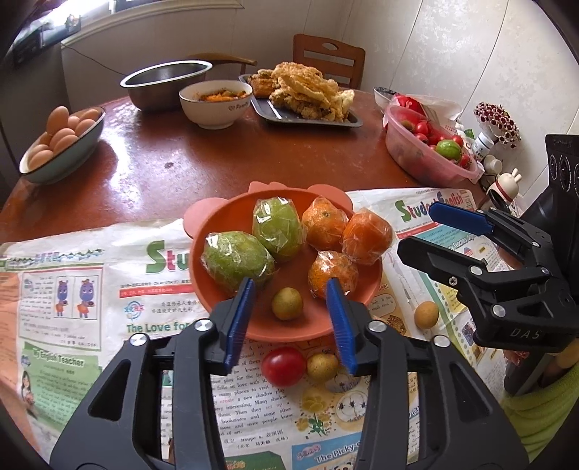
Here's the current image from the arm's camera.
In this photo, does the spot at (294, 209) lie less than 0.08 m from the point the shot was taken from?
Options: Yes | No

No

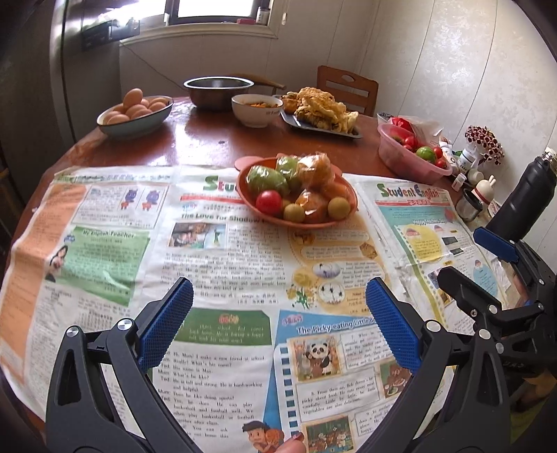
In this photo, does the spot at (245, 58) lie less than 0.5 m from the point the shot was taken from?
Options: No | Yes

No

